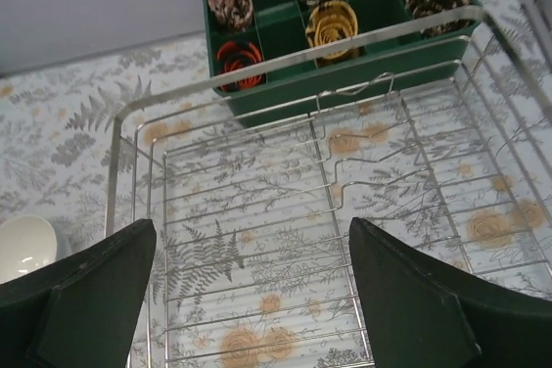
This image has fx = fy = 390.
Which direction, left or right, aligns the end effector with the white bowl at (26, 243)? Reply in plain English. -> Confirmed: left.
From fingertips to the dish rack at (251, 318), what's the distance? Reply in plain English. -> approx 28.2 centimetres
tcp to the white bowl at (26, 243) along the approach axis, how far
Reply in plain English. -> About 15.9 centimetres along the axis.
